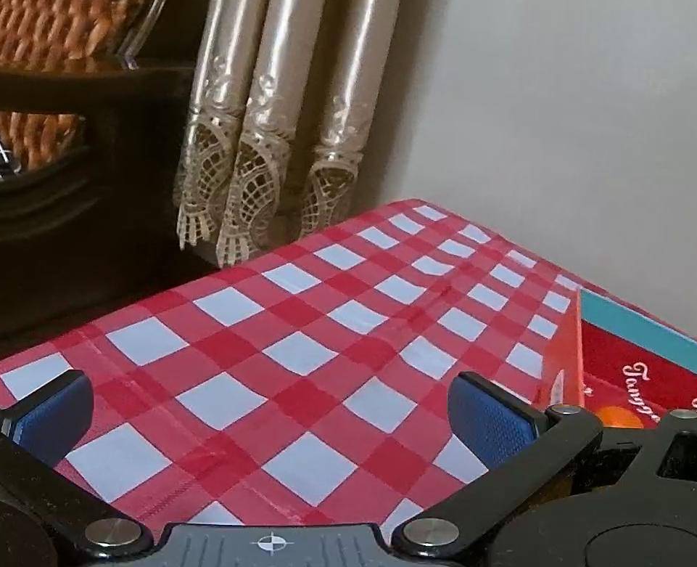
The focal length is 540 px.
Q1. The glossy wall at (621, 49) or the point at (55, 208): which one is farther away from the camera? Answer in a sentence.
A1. Seen from the camera, of the glossy wall at (621, 49) and the point at (55, 208) the further one is the point at (55, 208).

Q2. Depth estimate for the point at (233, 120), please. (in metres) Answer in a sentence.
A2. The point at (233, 120) appears at a camera distance of 0.562 metres.

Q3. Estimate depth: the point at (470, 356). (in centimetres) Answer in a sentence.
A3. The camera is separated from the point at (470, 356) by 34.3 centimetres.

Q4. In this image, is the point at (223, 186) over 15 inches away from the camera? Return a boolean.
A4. true

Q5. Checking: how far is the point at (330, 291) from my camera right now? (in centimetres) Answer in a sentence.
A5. The point at (330, 291) has a depth from the camera of 36.4 centimetres.

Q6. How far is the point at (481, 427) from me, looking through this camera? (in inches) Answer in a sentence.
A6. The point at (481, 427) has a depth from the camera of 4.9 inches.

